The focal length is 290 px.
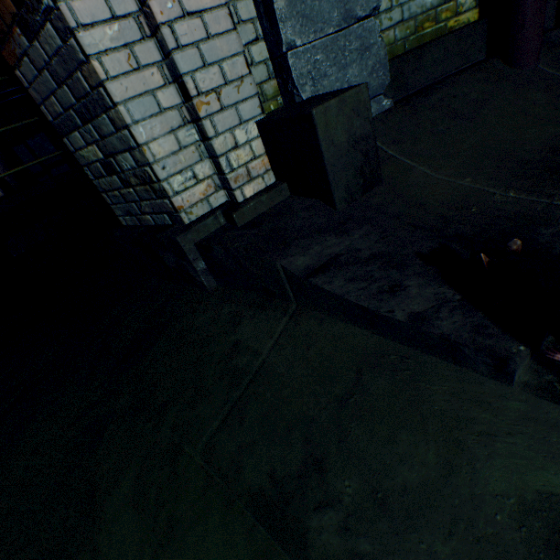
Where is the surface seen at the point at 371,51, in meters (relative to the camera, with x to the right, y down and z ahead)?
(0.53, -1.33, 1.68)

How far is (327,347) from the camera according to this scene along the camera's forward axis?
117 centimetres

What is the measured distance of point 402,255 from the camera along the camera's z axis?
118 centimetres

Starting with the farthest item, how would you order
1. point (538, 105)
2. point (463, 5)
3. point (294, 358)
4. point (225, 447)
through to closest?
point (463, 5)
point (538, 105)
point (294, 358)
point (225, 447)

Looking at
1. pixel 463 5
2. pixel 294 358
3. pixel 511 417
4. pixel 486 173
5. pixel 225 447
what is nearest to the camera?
pixel 511 417

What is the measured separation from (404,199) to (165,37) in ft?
4.27

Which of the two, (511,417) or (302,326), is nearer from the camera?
(511,417)

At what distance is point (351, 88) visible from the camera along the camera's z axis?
1.30 m

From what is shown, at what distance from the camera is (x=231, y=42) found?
139 cm

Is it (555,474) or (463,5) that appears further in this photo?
(463,5)

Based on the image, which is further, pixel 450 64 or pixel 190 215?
pixel 450 64

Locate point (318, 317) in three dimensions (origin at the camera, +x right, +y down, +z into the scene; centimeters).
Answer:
(17, 17, 128)

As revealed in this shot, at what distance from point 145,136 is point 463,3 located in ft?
7.65

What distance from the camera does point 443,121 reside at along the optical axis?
1.79m

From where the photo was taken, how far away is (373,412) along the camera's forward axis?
3.06 feet

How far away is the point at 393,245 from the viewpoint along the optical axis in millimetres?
1230

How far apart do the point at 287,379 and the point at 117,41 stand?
1624mm

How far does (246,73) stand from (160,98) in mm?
448

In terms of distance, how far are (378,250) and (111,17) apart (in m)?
1.51

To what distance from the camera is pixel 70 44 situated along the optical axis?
1256 mm

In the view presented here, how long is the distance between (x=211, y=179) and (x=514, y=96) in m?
1.95

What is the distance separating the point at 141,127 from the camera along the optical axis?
142 centimetres

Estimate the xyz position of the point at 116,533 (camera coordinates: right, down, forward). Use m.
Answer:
(-0.59, 0.91, 1.07)
